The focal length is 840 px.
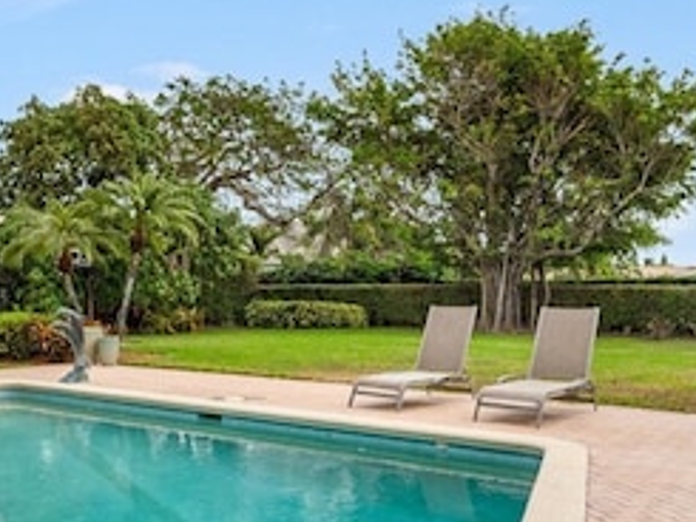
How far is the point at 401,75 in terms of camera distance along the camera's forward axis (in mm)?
28756

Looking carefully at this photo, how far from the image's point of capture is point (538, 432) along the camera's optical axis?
9.76 m

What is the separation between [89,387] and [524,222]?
61.6 feet

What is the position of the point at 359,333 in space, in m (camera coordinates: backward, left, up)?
(-27.49, -0.29, -2.40)

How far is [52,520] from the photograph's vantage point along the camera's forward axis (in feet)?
22.4

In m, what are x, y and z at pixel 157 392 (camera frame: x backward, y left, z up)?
(-12.97, 3.03, -2.10)

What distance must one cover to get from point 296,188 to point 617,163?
1272 cm

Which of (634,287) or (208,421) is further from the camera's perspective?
(634,287)

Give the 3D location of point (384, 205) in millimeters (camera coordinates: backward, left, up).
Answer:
(-29953, -1186, 1884)

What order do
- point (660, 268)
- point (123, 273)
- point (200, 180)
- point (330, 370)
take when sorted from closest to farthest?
1. point (330, 370)
2. point (123, 273)
3. point (200, 180)
4. point (660, 268)

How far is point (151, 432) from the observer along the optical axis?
11.0 metres

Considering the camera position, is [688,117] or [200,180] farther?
[200,180]

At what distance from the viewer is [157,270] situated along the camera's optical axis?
24.5m

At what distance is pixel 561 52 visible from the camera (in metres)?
26.6

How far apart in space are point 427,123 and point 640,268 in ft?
47.1

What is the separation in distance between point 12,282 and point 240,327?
28.0 ft

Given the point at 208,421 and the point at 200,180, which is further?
the point at 200,180

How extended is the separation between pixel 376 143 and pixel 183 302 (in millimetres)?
8402

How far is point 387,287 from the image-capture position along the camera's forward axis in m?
32.2

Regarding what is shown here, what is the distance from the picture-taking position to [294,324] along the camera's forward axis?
29.6 metres

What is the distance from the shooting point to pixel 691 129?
2730 centimetres

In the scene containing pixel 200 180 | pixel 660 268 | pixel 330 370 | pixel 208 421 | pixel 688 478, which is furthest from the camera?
pixel 660 268

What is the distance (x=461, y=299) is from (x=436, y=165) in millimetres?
5427
